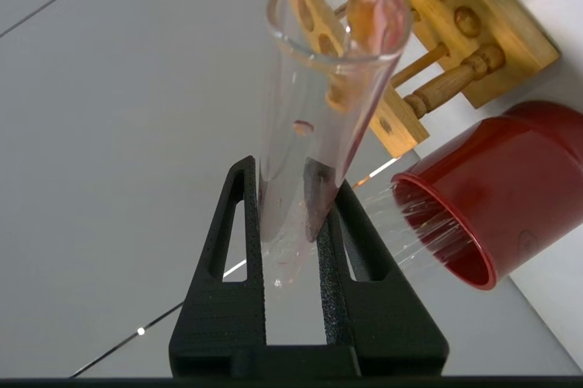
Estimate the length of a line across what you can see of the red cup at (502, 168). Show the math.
Physical size: about 7.5 cm
Opposite edges: (472, 127), (555, 241)
Size in the image = sqrt((555 - 472)^2 + (241 - 127)^2) = 141 px
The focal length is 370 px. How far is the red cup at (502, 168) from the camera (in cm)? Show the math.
Depth = focal length * physical size / size in the image = 370 * 7.5 / 141 = 19.7 cm
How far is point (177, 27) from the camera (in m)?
0.437
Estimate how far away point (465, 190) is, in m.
0.187
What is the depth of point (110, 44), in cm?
44.0
